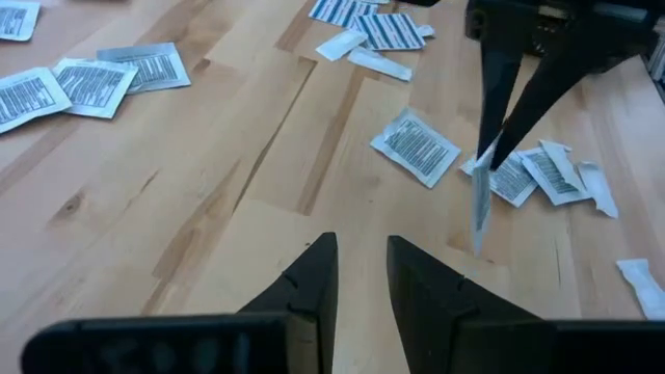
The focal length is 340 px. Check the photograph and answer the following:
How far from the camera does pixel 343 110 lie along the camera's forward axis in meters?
0.267

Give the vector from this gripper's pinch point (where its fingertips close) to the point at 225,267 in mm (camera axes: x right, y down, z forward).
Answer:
(-69, 23, 72)

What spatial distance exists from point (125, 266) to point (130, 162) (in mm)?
69

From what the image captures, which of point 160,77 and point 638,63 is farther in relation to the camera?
point 638,63

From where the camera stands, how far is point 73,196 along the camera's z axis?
18.8 centimetres

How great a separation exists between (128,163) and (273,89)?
118 mm

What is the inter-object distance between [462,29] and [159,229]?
368 mm

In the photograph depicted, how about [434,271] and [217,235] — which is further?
[217,235]

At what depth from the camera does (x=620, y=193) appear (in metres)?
0.269

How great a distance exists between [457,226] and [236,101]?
0.183 metres

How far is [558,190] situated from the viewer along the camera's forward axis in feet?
0.823

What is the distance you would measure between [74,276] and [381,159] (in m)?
0.193

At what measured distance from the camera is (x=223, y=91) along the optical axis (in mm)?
256

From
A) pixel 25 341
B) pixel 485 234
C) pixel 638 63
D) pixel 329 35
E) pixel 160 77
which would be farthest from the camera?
pixel 638 63

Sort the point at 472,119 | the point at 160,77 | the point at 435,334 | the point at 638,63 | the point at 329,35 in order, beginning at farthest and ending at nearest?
1. the point at 638,63
2. the point at 329,35
3. the point at 472,119
4. the point at 160,77
5. the point at 435,334

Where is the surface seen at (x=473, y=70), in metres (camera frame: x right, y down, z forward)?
(0.137, -0.119, 0.334)

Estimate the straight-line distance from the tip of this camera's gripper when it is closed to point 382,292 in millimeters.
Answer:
89

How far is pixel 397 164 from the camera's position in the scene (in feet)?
0.803

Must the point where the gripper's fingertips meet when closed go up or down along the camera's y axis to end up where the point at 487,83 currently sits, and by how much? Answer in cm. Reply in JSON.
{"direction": "up", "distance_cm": 7.0}

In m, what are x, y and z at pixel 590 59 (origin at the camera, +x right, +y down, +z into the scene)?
(0.107, -0.054, 0.140)

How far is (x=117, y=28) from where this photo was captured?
27.5cm

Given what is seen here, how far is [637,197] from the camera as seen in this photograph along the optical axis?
27.0 centimetres

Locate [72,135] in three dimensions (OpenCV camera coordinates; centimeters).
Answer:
(-16.6, -3.4, 21.1)

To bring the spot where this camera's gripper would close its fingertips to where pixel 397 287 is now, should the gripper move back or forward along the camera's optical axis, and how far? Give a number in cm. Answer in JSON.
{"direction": "back", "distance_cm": 1.8}

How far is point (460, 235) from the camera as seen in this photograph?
219 millimetres

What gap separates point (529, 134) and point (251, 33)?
26.2 centimetres

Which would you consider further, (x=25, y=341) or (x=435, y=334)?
(x=25, y=341)
